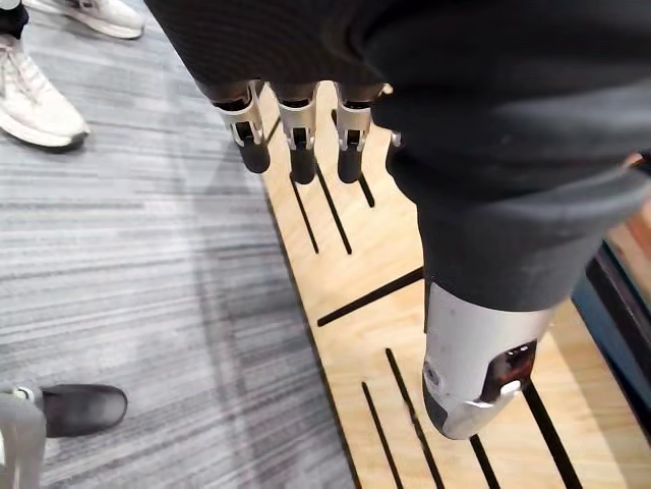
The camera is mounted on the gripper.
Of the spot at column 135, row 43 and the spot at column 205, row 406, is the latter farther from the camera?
No
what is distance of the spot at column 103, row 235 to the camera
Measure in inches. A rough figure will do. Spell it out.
Twenty-two inches
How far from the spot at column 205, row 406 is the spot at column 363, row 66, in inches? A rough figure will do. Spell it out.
Twenty-three inches
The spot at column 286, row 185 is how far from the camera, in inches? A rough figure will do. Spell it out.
Twenty-four inches
